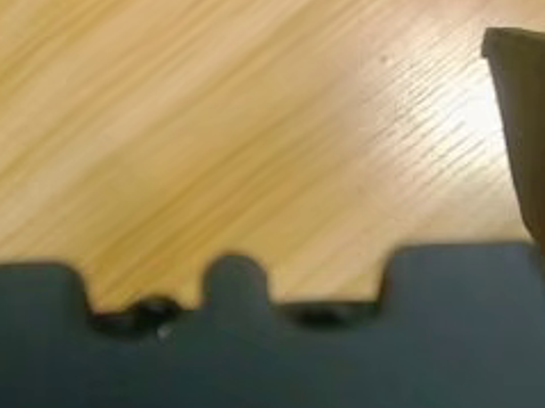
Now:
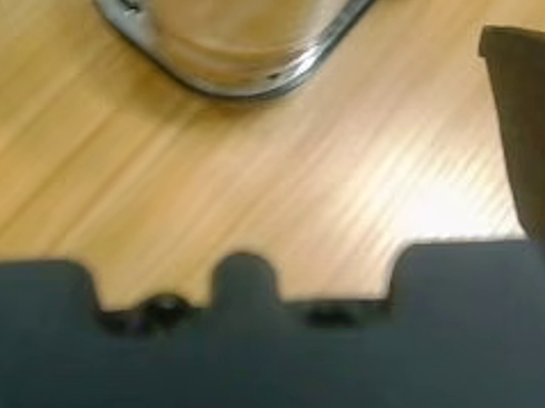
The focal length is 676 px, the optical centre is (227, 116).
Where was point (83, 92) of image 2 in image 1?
out of view
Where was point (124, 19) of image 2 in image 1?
out of view
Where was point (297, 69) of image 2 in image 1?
out of view
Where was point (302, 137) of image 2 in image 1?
out of view
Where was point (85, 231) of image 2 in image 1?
out of view
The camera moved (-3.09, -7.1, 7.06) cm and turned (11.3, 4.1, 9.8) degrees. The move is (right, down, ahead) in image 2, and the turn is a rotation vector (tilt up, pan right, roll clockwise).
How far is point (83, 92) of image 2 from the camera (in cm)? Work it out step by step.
Match in image 1: out of view, so can't triangulate
Estimated depth: about 22.8 cm
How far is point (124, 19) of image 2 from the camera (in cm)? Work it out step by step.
Match in image 1: out of view, so can't triangulate
Estimated depth: about 21.0 cm
